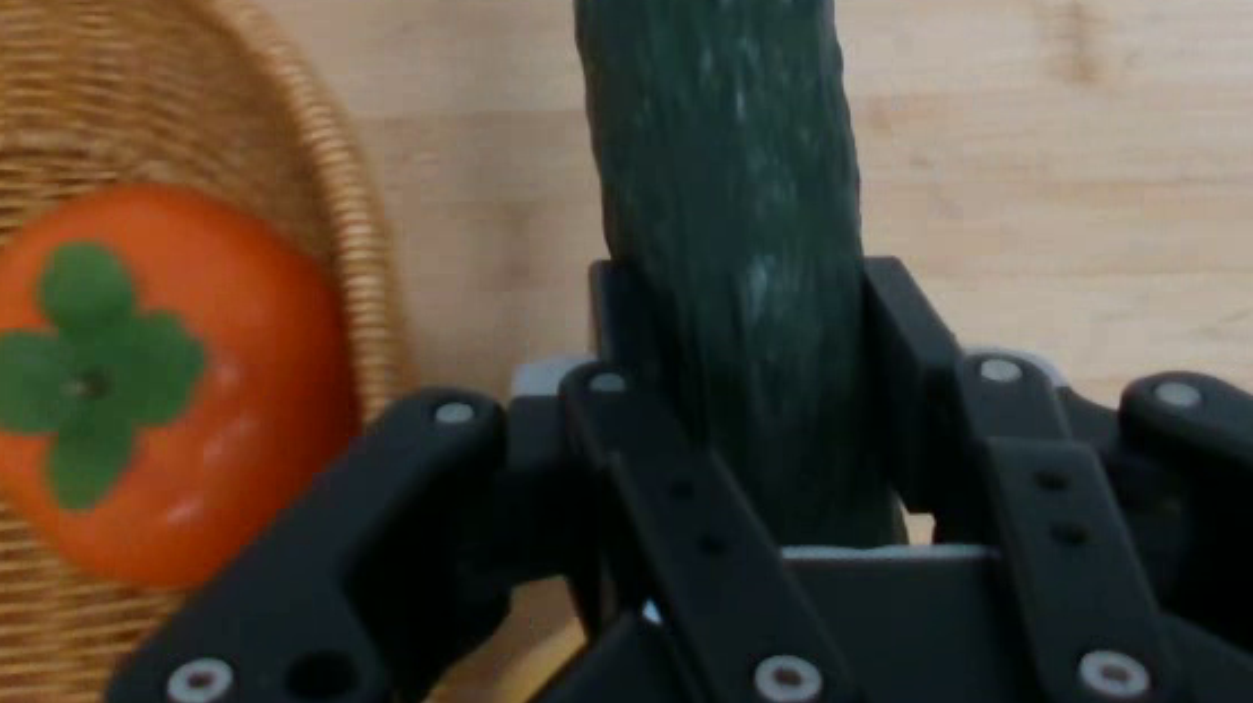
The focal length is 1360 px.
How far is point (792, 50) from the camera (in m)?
0.177
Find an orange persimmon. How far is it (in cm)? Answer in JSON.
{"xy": [148, 376], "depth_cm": 27.8}
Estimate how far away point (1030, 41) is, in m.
0.333
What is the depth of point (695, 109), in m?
0.175
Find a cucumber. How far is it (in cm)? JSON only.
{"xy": [715, 93], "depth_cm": 17.5}
